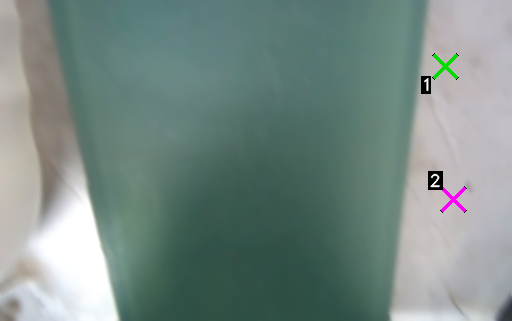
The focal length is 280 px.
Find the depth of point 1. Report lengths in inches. 3.1 inches.
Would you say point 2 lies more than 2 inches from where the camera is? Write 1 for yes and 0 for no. 1
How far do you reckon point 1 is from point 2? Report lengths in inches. 1.6 inches.
